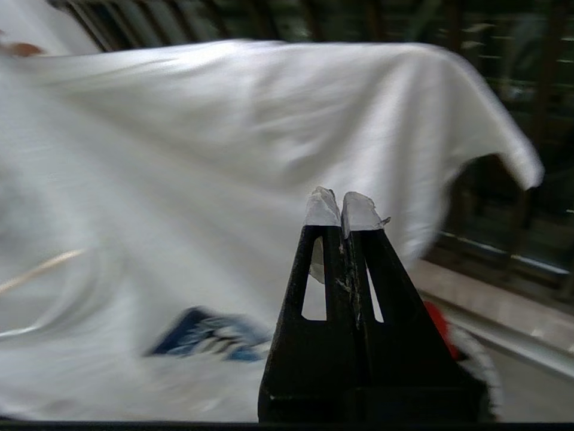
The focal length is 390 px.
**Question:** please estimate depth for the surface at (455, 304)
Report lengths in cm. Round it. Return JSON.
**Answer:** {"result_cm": 98}

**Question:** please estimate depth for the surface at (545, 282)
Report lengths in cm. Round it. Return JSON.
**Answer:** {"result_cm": 87}

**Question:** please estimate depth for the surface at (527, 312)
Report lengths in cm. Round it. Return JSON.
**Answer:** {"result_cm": 90}

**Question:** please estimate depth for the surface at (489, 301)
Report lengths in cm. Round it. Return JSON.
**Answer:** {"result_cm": 95}

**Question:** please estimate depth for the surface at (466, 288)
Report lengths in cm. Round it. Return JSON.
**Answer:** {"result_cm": 99}

